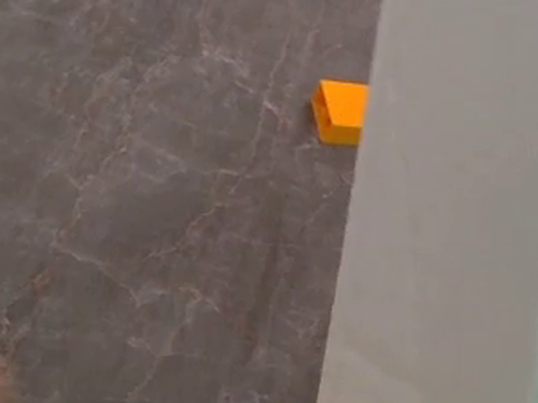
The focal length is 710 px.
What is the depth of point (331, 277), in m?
0.335
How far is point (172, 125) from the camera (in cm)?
34.9
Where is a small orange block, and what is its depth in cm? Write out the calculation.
Pixel: (338, 102)
Opposite edges: (335, 144), (342, 81)
Apparent span = sqrt((342 - 335)^2 + (144 - 81)^2) = 63 px
Physical span ≈ 3.5 cm
Depth = focal length * physical span / apparent span = 710 * 3.5 / 63 = 39.4 cm
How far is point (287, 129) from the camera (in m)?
0.376
